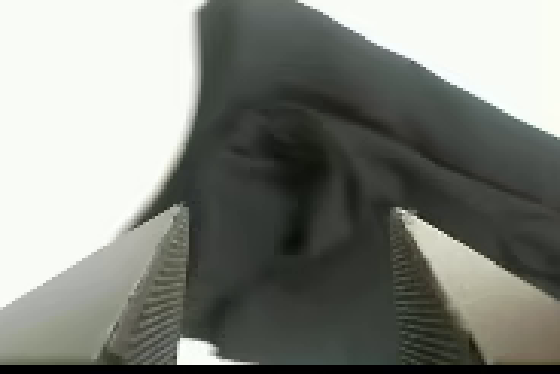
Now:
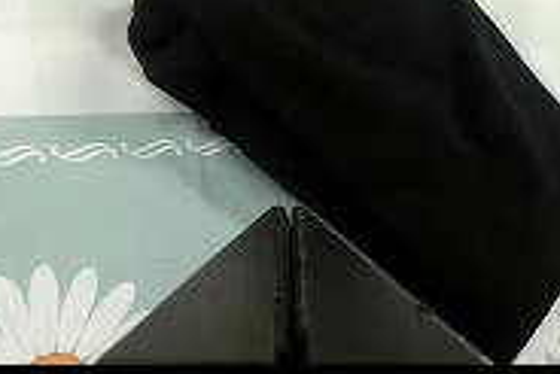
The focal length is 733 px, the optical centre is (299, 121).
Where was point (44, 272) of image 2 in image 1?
out of view
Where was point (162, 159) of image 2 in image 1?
out of view
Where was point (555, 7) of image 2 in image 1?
out of view
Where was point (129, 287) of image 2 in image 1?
out of view
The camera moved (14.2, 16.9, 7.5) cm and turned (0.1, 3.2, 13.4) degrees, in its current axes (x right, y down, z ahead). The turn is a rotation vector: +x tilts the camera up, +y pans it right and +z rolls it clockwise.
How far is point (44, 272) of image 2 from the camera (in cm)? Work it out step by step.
In image 1: out of view, so can't triangulate
Estimated depth ≈ 33.8 cm
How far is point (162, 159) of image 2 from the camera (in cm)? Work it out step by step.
In image 1: out of view, so can't triangulate
Estimated depth ≈ 37.2 cm
